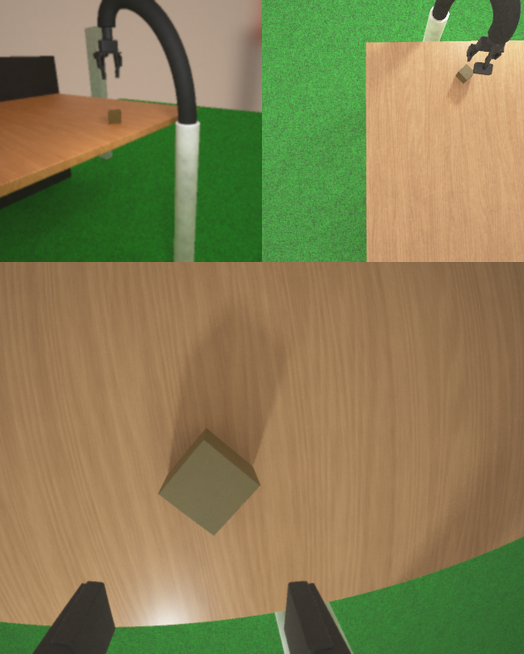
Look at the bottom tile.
Range to point (375,477), in inches? A rough figure will do.
Answer:
12
If I'm looking through this camera, how far away is the cube at (209,483), in inches? A rough figure will do.
Answer:
9
What's the camera's distance to point (327,563), in inches? A rough figure will do.
Answer:
13
farther from camera: point (275,638) than point (413,423)?
Answer:
yes
